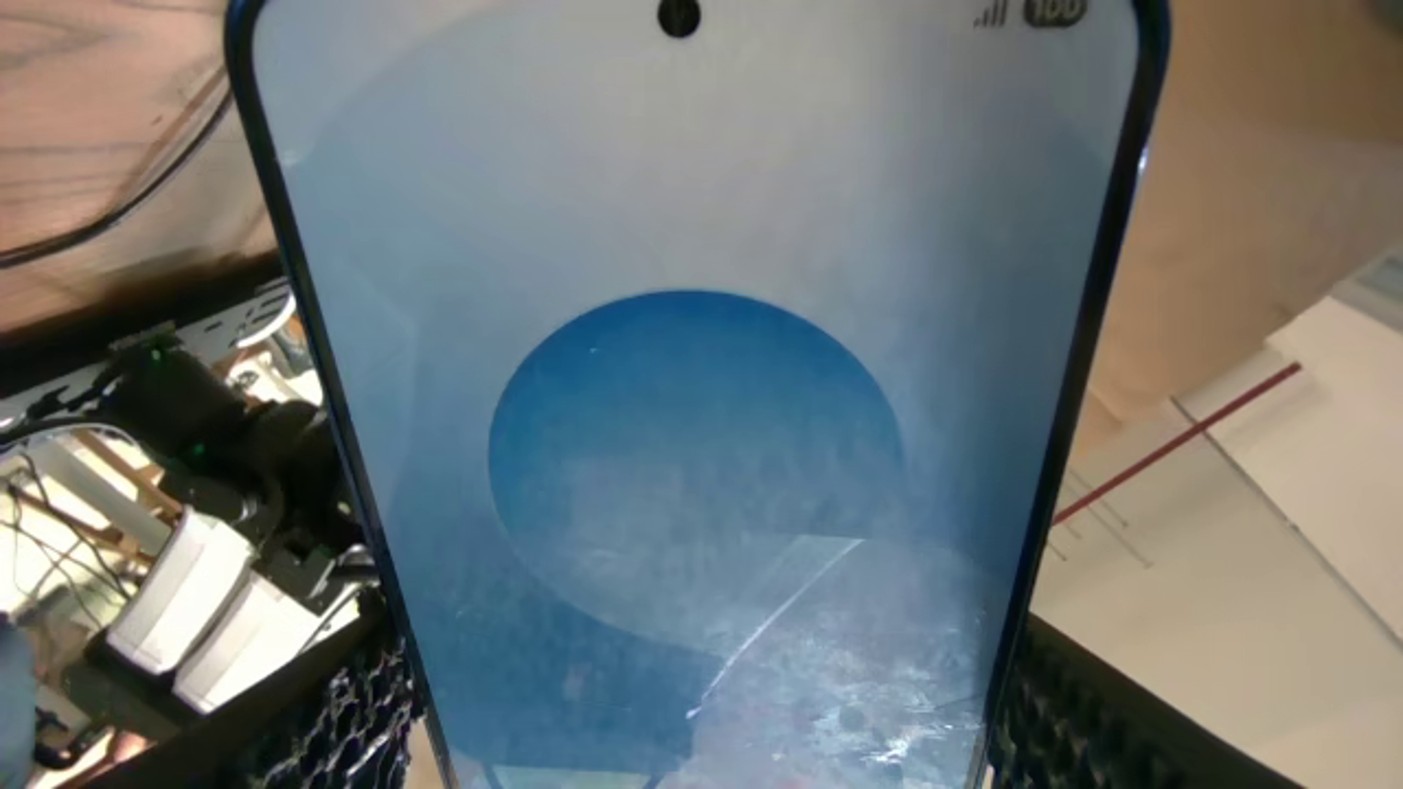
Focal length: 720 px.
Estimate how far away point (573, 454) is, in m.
0.076
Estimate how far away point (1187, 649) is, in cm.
256.2
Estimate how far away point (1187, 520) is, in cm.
279.2
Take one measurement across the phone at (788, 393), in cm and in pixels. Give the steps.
Actual span ≈ 7.7 cm
Endpoints: (327, 393), (1081, 393)
Apparent span = 1081 − 327 = 754 px
